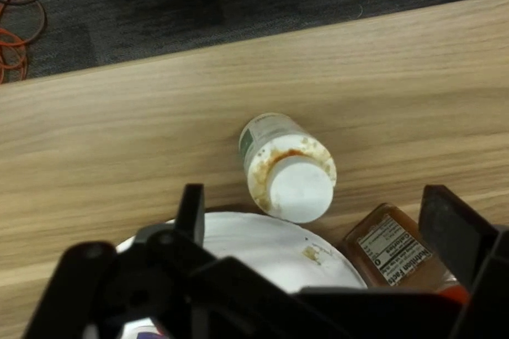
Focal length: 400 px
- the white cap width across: 0.028 m
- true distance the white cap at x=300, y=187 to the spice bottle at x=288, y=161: 0.012 m
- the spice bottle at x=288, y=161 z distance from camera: 0.171 m
